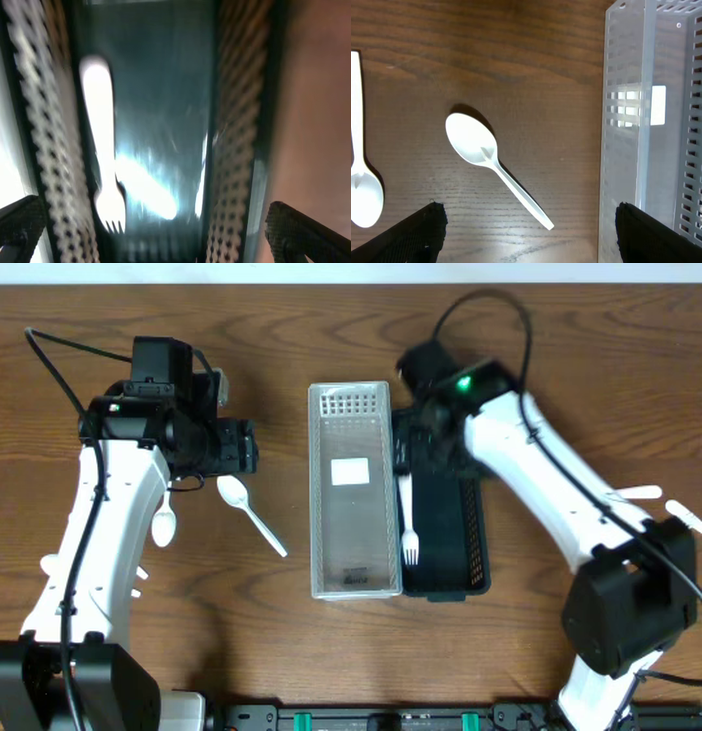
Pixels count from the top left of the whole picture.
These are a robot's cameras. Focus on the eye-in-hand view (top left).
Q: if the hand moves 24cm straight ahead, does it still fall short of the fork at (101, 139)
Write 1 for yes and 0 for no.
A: 0
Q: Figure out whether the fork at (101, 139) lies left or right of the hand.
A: left
